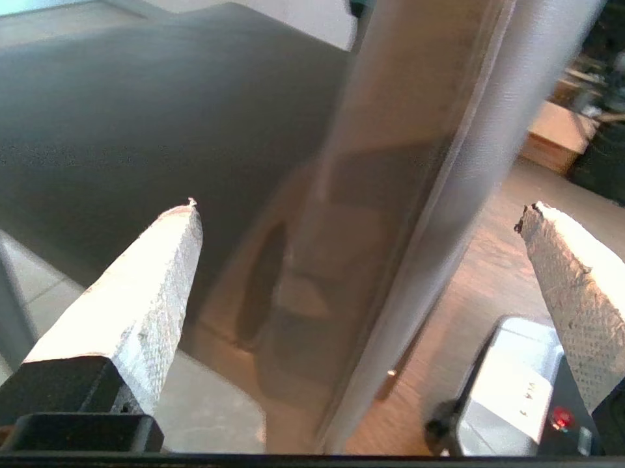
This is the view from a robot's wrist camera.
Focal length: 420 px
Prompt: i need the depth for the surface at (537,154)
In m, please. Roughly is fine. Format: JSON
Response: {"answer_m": 1.44}

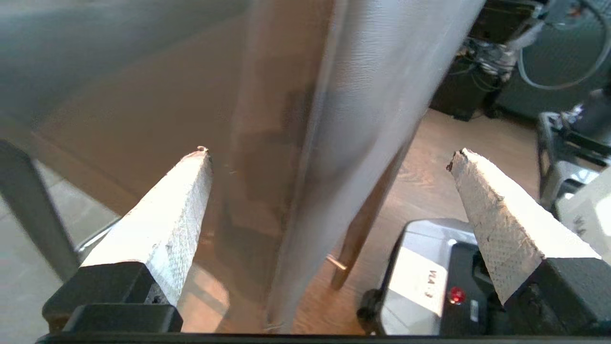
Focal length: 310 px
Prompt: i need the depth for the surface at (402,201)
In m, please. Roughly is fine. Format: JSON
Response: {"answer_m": 1.04}

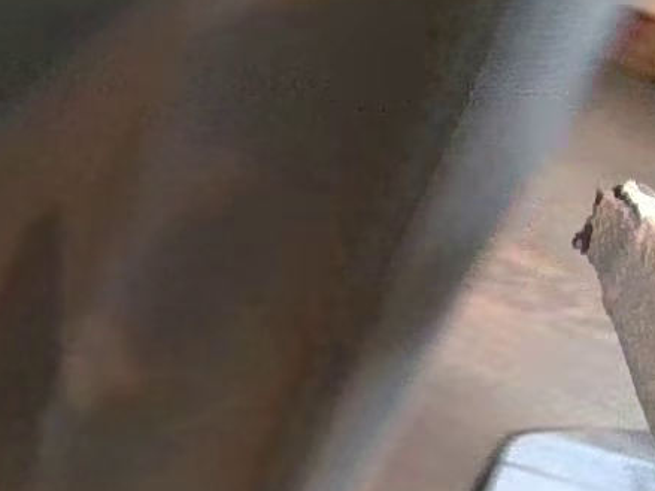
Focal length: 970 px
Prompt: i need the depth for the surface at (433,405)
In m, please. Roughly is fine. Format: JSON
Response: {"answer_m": 1.06}

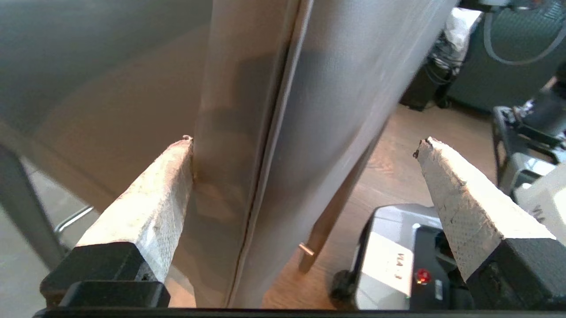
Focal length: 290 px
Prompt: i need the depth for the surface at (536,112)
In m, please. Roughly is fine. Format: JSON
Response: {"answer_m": 0.52}

